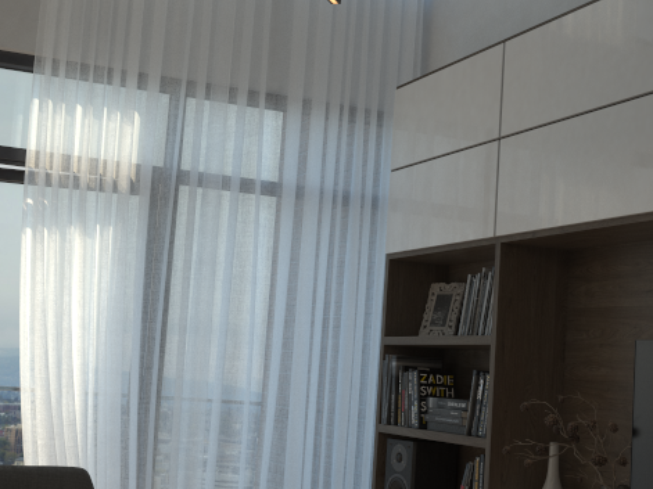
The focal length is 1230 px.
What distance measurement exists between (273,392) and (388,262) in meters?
0.82

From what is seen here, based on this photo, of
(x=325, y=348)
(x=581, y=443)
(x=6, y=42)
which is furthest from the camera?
(x=325, y=348)

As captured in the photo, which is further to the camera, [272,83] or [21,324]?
[272,83]

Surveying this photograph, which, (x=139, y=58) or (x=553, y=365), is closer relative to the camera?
(x=553, y=365)

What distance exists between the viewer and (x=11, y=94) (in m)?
5.70

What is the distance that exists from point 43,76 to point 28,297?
978mm

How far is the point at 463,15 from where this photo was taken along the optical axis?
594cm

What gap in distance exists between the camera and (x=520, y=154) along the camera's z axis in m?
4.65

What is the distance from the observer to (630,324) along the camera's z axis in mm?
4460

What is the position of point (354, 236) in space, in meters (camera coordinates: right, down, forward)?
(0.13, -0.04, 5.98)

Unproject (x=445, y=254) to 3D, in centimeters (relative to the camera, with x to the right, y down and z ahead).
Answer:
(51, 4, 529)

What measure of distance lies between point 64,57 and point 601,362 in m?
2.69

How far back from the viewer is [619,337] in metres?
4.51

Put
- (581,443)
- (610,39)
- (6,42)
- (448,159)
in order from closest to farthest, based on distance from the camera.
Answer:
1. (610,39)
2. (581,443)
3. (448,159)
4. (6,42)

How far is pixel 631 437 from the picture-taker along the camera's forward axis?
173 inches

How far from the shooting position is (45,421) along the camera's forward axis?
5170 mm

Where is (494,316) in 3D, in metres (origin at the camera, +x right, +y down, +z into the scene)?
(0.64, 0.28, 4.74)

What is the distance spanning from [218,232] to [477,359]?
4.40 feet

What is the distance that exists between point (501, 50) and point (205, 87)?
1610 millimetres

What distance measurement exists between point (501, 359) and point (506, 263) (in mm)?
368

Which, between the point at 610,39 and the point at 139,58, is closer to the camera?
the point at 610,39

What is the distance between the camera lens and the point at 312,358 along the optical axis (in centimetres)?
588

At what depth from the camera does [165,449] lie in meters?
5.61
